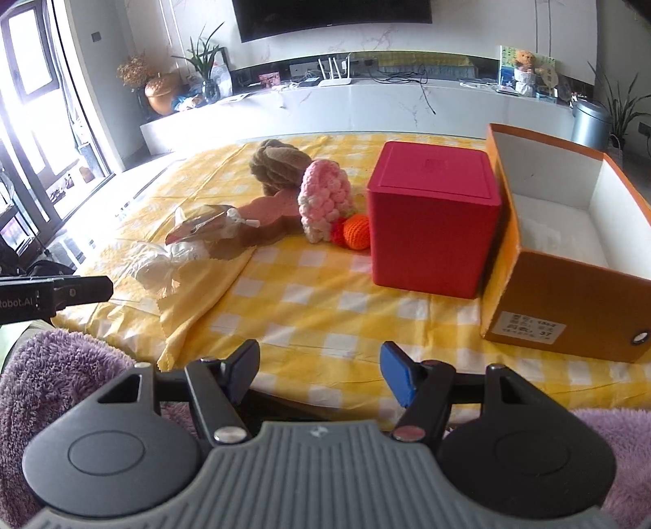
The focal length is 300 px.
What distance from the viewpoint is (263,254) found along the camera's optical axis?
38.5 cm

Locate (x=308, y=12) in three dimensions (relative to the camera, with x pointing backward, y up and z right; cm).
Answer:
(-129.7, 153.5, -6.6)

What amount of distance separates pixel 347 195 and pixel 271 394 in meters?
0.255

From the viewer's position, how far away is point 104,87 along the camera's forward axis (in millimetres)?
1619

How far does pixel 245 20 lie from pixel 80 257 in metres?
1.744

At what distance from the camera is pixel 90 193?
6.459 ft

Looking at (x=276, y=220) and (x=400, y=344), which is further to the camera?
(x=276, y=220)

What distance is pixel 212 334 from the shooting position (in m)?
0.308

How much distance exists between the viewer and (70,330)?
0.357 m

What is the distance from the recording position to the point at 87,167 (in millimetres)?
2148

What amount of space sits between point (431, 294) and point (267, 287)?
0.590 ft

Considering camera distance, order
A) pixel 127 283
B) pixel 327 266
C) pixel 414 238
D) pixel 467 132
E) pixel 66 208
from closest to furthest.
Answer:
pixel 414 238 → pixel 327 266 → pixel 127 283 → pixel 467 132 → pixel 66 208

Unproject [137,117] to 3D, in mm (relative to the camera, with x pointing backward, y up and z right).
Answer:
(-1991, 1326, -1544)

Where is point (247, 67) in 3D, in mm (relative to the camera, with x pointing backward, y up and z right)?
(-1742, 1454, -505)

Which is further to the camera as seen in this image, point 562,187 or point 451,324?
point 562,187

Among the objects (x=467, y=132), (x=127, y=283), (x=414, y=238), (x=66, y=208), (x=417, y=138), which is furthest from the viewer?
(x=66, y=208)

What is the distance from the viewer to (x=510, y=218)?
20.9 centimetres

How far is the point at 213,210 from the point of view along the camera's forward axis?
36.6cm

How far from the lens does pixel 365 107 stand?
1568 millimetres

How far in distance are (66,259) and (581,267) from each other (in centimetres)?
208.2

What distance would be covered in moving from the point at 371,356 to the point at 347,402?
48 millimetres

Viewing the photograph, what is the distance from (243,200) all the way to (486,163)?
0.379m

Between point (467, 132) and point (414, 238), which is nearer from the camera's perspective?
point (414, 238)
